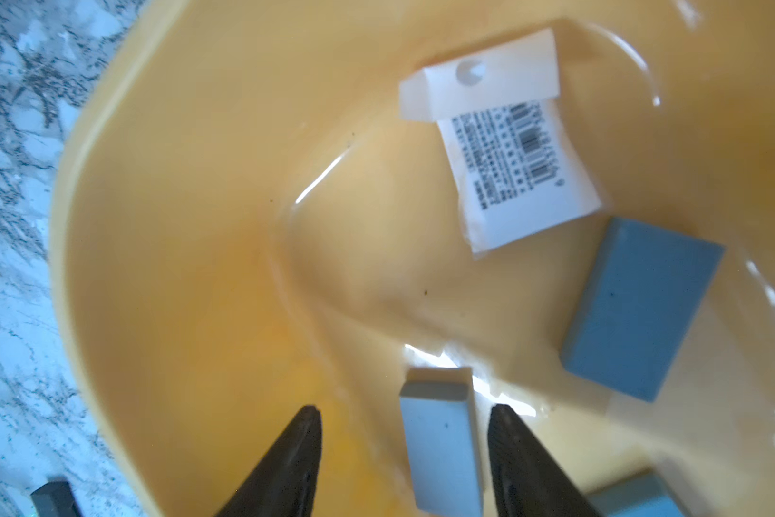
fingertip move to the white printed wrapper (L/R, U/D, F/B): Right 3.2 centimetres, up 6.6 centimetres and forward 2.4 centimetres.
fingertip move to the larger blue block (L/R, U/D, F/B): Right 6.4 centimetres, up 3.6 centimetres and forward 0.7 centimetres.
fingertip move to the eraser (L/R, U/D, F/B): Right 1.5 centimetres, down 2.1 centimetres and forward 0.8 centimetres.
